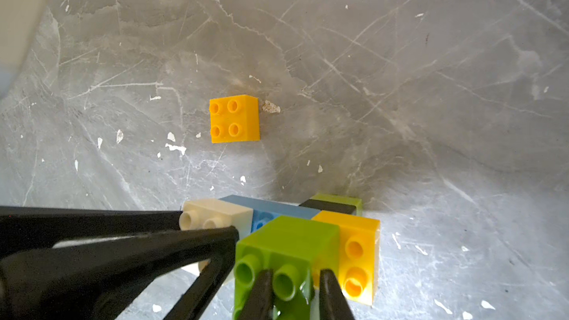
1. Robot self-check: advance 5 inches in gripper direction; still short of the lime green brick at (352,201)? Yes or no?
No
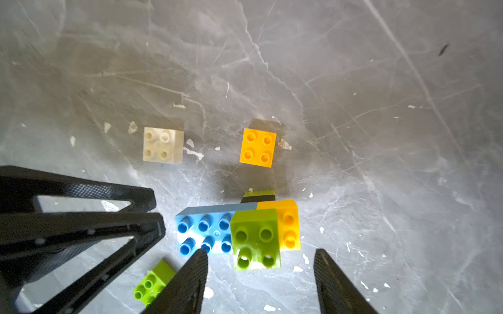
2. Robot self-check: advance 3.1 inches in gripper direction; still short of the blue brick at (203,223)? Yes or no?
No
